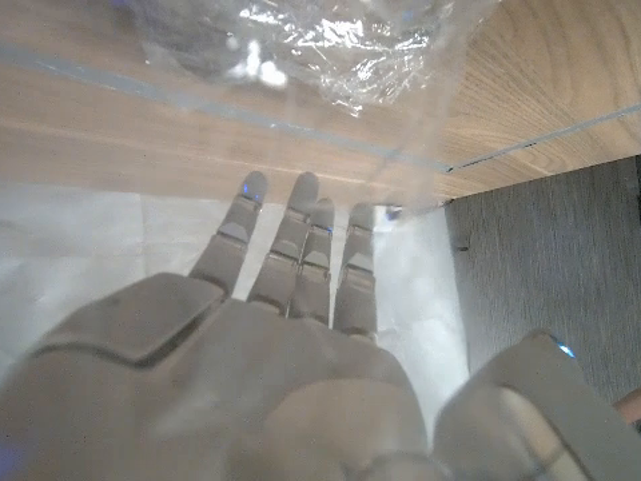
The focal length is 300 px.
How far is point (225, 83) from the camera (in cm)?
19.3
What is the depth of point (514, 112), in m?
0.267
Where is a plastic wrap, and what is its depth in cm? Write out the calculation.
Pixel: (358, 47)
Edges: (150, 56), (446, 56)
Apparent size = 446 - 150 = 296 px
True size ≈ 17.1 cm
Distance = focal length × true size / apparent size = 300 × 17.1 / 296 = 17.3 cm
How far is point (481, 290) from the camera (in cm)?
180.2
